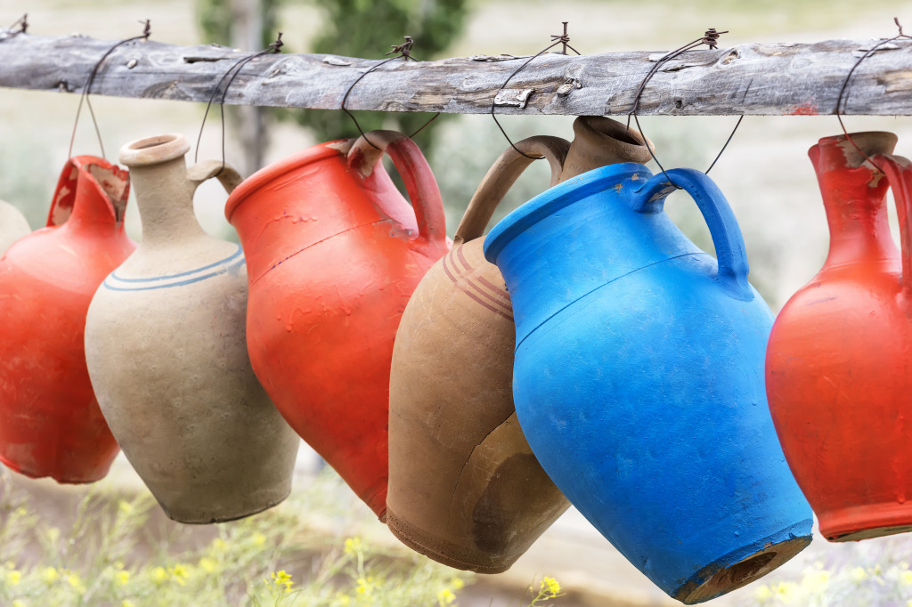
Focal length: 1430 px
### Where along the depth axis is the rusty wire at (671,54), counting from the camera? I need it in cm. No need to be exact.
105 cm

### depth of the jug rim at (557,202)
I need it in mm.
1060 mm

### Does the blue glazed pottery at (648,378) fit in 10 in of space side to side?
yes

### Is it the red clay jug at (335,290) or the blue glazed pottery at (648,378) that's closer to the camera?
the blue glazed pottery

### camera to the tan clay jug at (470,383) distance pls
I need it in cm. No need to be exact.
112 cm

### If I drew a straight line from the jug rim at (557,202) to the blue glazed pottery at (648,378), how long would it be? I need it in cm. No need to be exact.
16 cm

